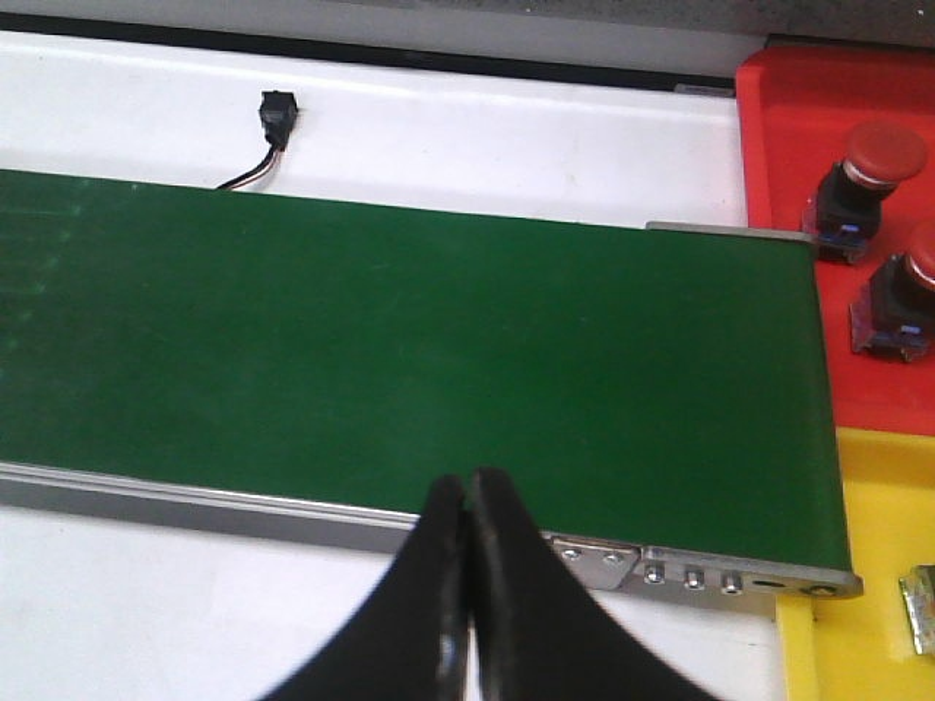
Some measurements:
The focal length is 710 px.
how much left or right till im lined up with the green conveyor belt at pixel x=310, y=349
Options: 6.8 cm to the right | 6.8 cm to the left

6.8 cm to the left

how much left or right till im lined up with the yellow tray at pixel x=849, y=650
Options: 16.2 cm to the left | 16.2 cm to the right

16.2 cm to the right

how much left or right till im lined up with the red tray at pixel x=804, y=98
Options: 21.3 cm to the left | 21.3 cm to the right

21.3 cm to the right

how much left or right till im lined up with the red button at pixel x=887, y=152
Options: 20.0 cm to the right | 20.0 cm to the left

20.0 cm to the right

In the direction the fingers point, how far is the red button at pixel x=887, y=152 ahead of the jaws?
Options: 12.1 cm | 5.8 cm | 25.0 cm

25.0 cm

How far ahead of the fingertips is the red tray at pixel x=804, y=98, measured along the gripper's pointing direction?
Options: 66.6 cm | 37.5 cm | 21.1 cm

37.5 cm

